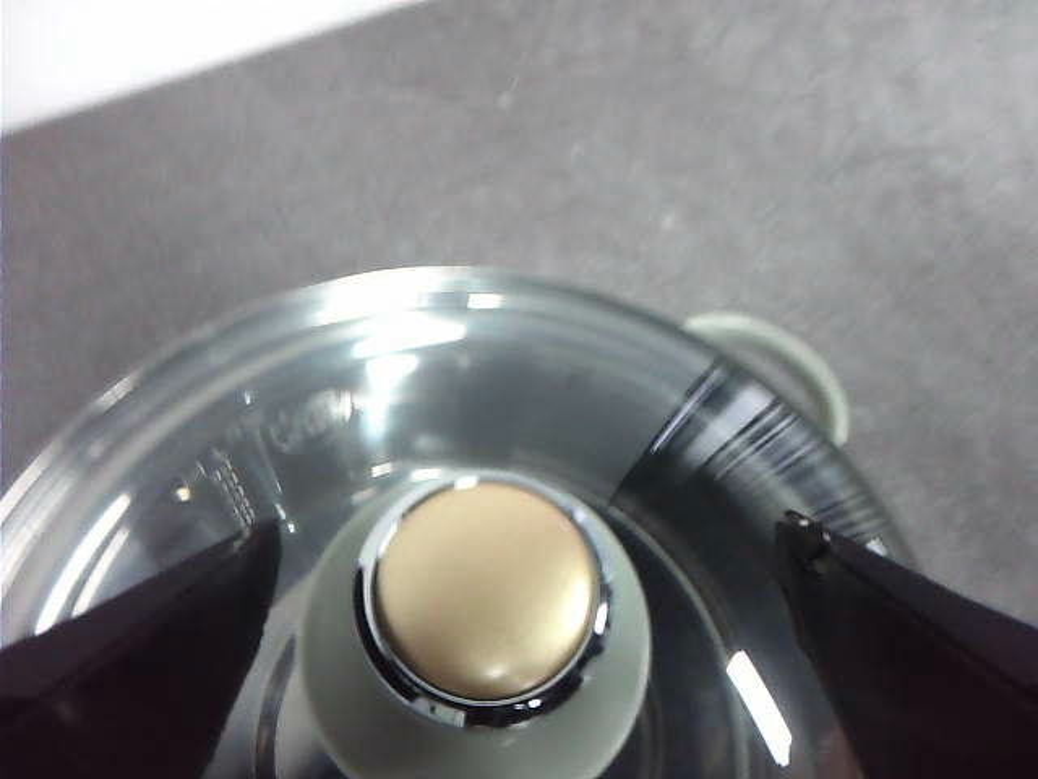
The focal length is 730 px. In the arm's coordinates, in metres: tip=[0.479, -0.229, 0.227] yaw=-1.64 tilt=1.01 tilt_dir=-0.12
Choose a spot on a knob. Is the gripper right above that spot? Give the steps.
Knob: pixel (477, 593)
Going straight down, the gripper lands at: (530, 539)
Offset right in the image ~ -0.009 m
Offset up in the image ~ -0.010 m
Image right, in the arm's axes = (cos(yaw), sin(yaw)) = (cos(-1.64), sin(-1.64)) = (-0.069, -0.998)
Image up, in the arm's axes = (-sin(yaw), cos(yaw)) = (0.998, -0.069)
Move = offset right * image right + offset up * image up = -0.009 * (-0.069, -0.998) + (-0.010) * (0.998, -0.069) = (-0.009, 0.010) m
New position = tip + move = (0.479, -0.229) + (-0.009, 0.010) = (0.470, -0.219) m
Distance to move = sqrt((-0.009)**2 + 0.010**2) = 0.013 m
Lined up (within 0.02 m)? 0.013 < 0.02, so yes
